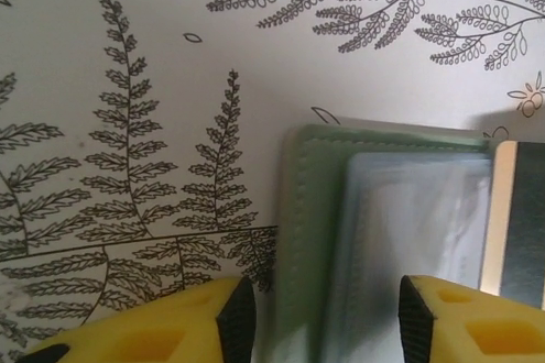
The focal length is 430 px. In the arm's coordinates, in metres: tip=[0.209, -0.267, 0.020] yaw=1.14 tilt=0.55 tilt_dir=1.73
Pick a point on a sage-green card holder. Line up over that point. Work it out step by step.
Sage-green card holder: pixel (318, 151)
Going straight down, the gripper lands at: (311, 280)
Offset right in the picture ≈ 0.002 m
Offset up in the picture ≈ 0.031 m
Picture right, in the arm's axes = (cos(yaw), sin(yaw)) = (cos(1.14), sin(1.14)) = (0.418, 0.909)
Picture up, in the arm's axes = (-sin(yaw), cos(yaw)) = (-0.909, 0.418)
Move = offset right · picture right + offset up · picture up = 0.002 · (0.418, 0.909) + 0.031 · (-0.909, 0.418) = (-0.027, 0.015) m
Goal = tip + move = (0.209, -0.267) + (-0.027, 0.015) = (0.182, -0.252) m
Distance to move = √((-0.027)² + 0.015²) = 0.031 m
Already lined up (within 0.02 m)? 0.031 ≥ 0.02, so no
